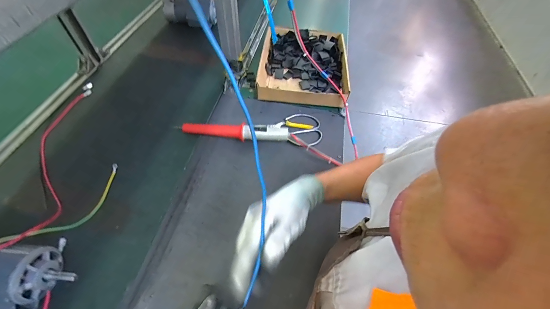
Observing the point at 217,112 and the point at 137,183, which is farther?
the point at 217,112

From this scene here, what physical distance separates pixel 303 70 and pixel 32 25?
2.140 feet

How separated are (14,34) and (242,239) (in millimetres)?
278

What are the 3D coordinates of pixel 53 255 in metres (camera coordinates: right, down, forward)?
(-0.362, 0.166, 0.411)

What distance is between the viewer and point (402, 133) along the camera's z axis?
5.547 feet

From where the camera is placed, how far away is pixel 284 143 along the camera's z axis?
1.978 ft

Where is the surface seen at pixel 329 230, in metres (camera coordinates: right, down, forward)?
(0.101, 0.141, 0.466)

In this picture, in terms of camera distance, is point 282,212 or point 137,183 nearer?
point 282,212

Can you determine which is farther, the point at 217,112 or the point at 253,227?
the point at 217,112

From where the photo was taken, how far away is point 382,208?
26.3 centimetres

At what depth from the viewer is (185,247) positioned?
1.499ft

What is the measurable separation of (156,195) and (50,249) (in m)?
0.18

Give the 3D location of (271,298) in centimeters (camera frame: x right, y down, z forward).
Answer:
(-0.6, 23.8, 41.5)

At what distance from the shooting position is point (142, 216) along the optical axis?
499 mm

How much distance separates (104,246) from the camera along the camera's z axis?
1.504 ft

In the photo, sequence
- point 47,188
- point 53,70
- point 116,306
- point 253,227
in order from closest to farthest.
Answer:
point 253,227 → point 116,306 → point 47,188 → point 53,70

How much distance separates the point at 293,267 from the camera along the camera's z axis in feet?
1.46

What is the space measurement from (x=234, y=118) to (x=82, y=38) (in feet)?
1.61

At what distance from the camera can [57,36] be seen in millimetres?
713

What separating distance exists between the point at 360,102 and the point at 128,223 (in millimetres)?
1714

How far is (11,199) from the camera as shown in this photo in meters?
0.51

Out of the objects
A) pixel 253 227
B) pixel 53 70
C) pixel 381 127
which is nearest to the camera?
pixel 253 227

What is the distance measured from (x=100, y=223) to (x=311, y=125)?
503 millimetres
